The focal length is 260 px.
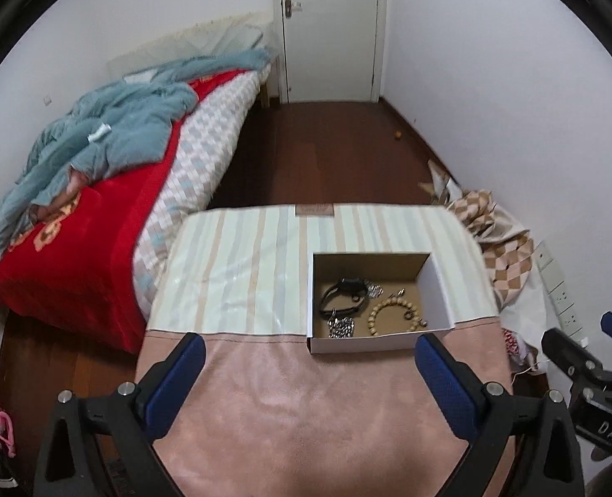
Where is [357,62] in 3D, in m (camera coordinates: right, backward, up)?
(0.444, -1.787, 1.661)

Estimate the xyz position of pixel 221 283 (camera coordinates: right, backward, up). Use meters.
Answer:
(-0.137, -0.392, -0.055)

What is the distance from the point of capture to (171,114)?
66.2 centimetres

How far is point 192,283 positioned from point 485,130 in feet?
4.08

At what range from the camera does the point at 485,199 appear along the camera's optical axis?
71.3 centimetres

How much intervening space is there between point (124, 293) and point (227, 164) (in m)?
0.47

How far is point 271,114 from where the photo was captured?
1908 mm

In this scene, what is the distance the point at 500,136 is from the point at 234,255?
1102mm

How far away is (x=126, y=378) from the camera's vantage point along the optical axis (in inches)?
25.80

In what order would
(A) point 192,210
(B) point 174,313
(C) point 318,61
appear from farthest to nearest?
(C) point 318,61, (A) point 192,210, (B) point 174,313

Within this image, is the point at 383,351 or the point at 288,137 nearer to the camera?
the point at 383,351

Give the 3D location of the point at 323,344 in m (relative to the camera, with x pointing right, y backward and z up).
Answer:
(0.020, -0.285, -0.114)

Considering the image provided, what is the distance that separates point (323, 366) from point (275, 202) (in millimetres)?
969

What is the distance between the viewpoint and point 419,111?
4.706 feet

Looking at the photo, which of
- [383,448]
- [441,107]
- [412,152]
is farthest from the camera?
[412,152]

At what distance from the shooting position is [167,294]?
1.246 feet

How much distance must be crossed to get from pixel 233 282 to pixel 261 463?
0.899 feet

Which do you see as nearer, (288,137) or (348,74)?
(288,137)

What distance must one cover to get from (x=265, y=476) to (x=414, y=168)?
1547mm

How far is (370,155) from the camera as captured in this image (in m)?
1.45

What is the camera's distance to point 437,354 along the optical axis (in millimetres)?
87

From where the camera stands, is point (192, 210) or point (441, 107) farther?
point (441, 107)

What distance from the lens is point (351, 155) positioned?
4.744 feet
